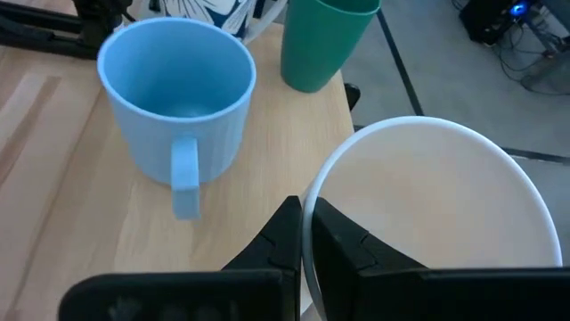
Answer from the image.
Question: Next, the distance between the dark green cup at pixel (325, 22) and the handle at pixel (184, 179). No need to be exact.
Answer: About 7in.

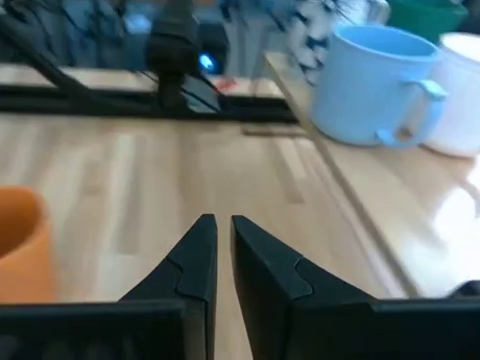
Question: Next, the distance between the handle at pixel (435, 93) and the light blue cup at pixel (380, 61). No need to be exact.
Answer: About 2in.

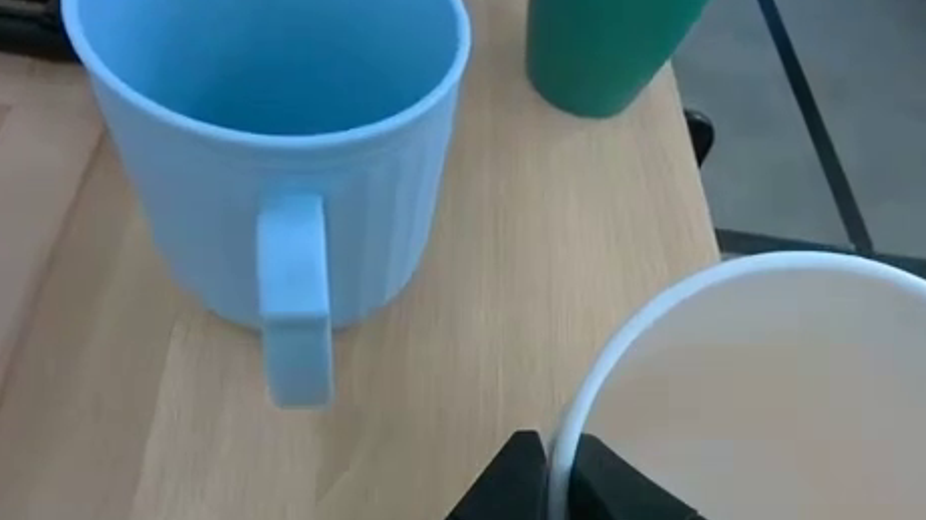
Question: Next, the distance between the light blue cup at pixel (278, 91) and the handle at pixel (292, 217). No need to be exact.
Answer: About 3in.

